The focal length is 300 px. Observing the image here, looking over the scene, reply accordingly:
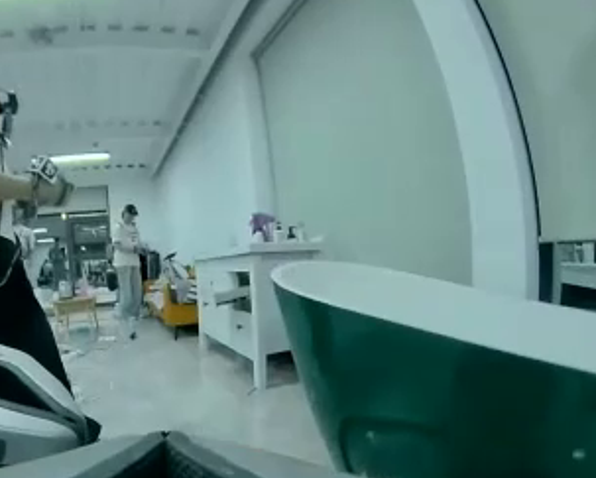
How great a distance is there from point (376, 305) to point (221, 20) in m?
2.625

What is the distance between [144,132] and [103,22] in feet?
7.024

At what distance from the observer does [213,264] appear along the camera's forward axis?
1.948m

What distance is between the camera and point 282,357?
80.74 inches

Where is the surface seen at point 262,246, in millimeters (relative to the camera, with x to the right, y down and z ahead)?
(-176, 39, 1553)

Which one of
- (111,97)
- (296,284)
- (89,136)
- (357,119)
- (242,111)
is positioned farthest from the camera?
(89,136)

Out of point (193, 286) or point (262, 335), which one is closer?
point (262, 335)

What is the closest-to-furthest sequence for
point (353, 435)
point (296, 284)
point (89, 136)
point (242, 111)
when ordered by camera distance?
point (353, 435), point (296, 284), point (242, 111), point (89, 136)

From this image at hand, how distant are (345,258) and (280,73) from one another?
5.020ft

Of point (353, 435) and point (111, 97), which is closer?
point (353, 435)

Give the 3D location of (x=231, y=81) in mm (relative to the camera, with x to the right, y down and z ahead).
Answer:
(-522, -1481, 2685)

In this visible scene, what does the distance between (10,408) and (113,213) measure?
4.831m

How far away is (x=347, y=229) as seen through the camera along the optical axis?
190.3 centimetres

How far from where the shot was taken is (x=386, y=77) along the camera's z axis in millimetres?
1617

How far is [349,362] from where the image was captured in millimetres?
680

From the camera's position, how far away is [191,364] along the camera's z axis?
1.826 meters

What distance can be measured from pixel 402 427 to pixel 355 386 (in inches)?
5.42

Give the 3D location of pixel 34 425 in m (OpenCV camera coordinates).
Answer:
(-0.126, 0.096, 0.091)

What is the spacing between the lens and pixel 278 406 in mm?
1323

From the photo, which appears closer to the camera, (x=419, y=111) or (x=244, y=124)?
(x=419, y=111)

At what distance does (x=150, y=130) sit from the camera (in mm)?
4012

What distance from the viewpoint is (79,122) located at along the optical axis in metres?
3.324

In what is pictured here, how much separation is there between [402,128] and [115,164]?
4205 millimetres
